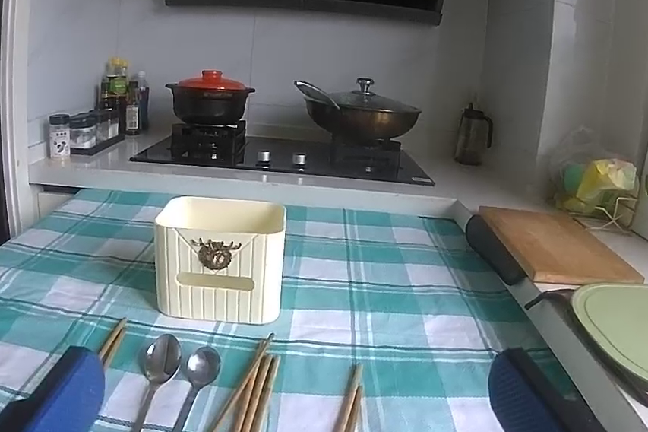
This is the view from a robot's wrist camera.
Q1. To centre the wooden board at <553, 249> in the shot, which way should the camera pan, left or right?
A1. right

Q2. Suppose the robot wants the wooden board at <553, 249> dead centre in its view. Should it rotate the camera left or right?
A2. right

